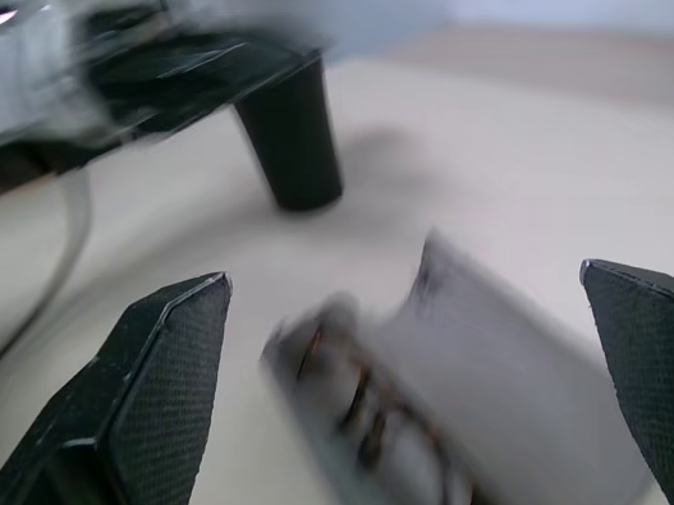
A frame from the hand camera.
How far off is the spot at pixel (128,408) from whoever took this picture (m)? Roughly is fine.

approx. 0.06 meters

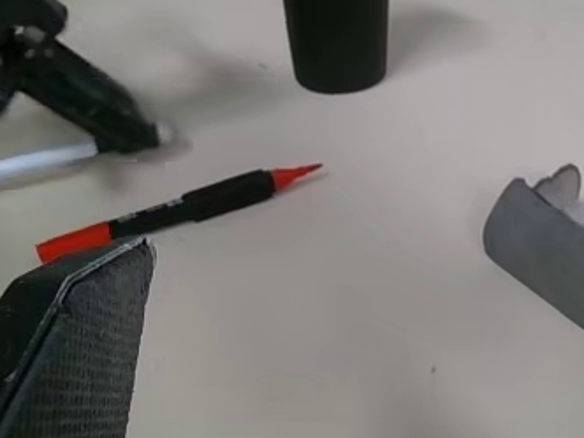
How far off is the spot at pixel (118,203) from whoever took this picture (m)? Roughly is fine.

approx. 0.35 meters

